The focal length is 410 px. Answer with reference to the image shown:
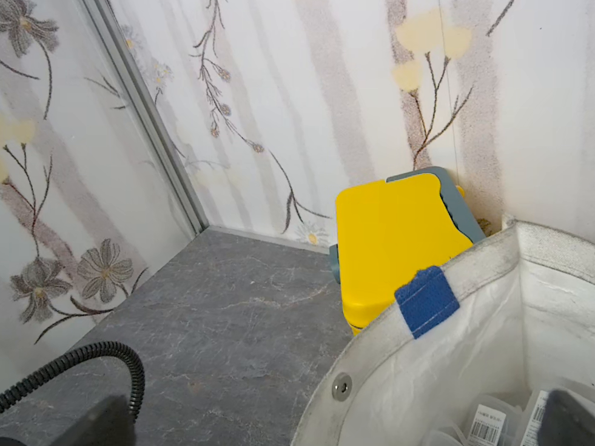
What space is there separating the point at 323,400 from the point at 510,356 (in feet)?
0.577

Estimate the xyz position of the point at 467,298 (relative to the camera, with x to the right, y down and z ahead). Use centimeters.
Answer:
(12.2, 4.9, 28.6)

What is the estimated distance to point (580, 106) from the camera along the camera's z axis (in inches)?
16.22

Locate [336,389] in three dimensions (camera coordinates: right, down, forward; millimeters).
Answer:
(25, 94, 256)

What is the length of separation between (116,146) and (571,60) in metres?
0.762

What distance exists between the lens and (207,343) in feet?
2.134

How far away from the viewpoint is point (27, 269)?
743 mm

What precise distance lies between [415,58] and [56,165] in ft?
2.068

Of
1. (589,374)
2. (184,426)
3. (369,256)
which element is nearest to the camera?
(589,374)

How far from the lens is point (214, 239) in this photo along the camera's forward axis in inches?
35.25

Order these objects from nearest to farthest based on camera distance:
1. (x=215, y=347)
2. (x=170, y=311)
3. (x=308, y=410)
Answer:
(x=308, y=410) < (x=215, y=347) < (x=170, y=311)

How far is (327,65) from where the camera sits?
56.2 centimetres

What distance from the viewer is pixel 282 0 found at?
546 mm

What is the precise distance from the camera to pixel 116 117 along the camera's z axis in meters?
0.806

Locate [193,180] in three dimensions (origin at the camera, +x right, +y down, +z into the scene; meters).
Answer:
(-0.223, -0.091, 0.910)

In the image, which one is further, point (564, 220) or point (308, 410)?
point (564, 220)

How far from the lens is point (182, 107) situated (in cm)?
79.3

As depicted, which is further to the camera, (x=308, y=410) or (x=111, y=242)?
(x=111, y=242)

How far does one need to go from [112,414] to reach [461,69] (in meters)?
0.482

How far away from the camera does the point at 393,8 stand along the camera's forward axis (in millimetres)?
467

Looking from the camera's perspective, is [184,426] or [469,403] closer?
[469,403]

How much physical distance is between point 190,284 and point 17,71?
434 millimetres

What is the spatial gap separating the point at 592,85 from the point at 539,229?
0.238m
